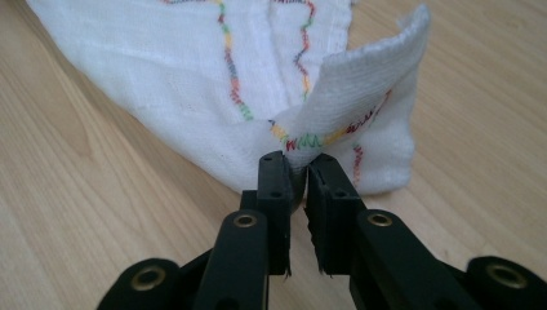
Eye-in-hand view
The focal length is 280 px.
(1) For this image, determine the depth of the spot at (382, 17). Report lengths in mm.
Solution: 213 mm, roughly.
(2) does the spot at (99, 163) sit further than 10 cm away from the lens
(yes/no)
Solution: Yes.
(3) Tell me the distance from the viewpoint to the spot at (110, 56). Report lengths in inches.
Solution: The spot at (110, 56) sits about 6.5 in away.
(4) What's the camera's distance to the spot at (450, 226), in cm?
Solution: About 14.2 cm.
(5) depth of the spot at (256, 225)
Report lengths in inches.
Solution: The depth is 2.7 in.
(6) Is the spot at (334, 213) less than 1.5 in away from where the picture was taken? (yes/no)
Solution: No.
